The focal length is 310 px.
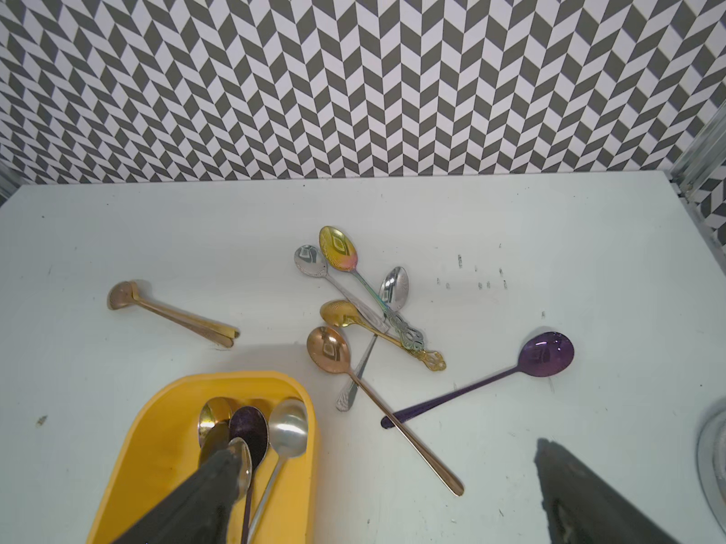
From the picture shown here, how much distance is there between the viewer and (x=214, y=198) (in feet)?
1.689

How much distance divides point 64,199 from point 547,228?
0.787 metres

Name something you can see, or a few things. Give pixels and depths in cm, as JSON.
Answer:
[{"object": "rose-gold spoon", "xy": [327, 352], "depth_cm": 33.6}, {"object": "yellow storage box", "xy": [146, 447], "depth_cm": 27.0}]

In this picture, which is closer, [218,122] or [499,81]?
[499,81]

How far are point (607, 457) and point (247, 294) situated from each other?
1.385 ft

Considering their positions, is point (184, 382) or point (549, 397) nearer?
point (184, 382)

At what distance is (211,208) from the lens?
501 mm

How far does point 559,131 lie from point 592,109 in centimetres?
4.1

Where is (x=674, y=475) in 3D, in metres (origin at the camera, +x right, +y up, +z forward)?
(0.281, -0.172, 0.267)

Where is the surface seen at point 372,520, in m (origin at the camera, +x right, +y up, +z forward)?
(0.008, -0.207, 0.263)

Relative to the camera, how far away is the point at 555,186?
476mm

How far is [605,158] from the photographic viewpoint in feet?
1.516

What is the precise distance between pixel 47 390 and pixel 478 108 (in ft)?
2.061

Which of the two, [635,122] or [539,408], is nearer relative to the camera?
[539,408]

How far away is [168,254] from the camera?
45.2cm

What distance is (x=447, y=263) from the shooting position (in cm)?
41.1

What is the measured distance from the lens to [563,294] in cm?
37.5

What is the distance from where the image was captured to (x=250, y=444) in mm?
281
